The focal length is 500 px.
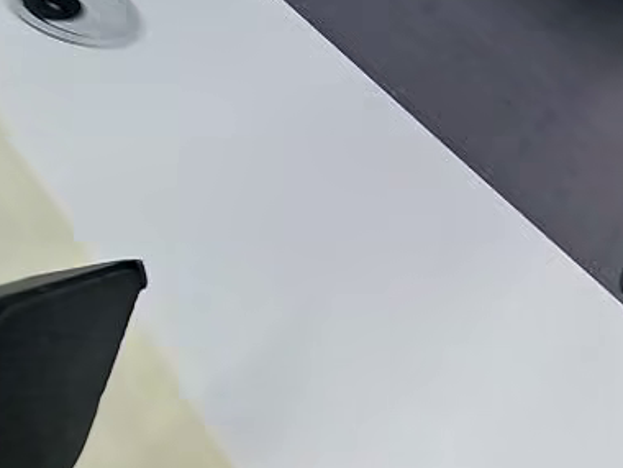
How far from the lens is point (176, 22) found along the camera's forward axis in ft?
1.02

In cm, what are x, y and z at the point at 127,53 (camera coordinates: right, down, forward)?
(-9.4, -9.3, 27.8)

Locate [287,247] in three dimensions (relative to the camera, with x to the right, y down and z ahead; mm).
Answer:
(-11, 6, 237)

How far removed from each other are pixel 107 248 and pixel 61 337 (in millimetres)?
133

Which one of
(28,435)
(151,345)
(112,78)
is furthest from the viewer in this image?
(112,78)

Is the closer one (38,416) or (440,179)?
(38,416)

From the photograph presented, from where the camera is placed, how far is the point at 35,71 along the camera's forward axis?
24.9 cm

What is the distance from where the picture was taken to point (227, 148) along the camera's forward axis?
0.26m

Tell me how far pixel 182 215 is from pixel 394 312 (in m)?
0.10

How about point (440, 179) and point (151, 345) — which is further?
point (440, 179)

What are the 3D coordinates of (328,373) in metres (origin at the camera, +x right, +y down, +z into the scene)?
(0.007, 0.057, 0.204)

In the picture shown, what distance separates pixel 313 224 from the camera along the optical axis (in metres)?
0.25

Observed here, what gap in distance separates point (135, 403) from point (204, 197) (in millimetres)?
96

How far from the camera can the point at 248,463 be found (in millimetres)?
173

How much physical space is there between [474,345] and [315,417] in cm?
9.3

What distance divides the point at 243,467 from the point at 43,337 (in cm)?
11.6

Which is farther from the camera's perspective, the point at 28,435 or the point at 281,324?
the point at 281,324

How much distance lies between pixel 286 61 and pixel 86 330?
10.64 inches

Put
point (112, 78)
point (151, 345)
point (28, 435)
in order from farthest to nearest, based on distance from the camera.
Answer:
point (112, 78) → point (151, 345) → point (28, 435)

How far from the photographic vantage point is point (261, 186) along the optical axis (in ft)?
0.83

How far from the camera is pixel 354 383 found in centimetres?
20.5

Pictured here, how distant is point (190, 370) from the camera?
18.7 centimetres

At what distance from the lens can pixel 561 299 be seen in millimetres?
283
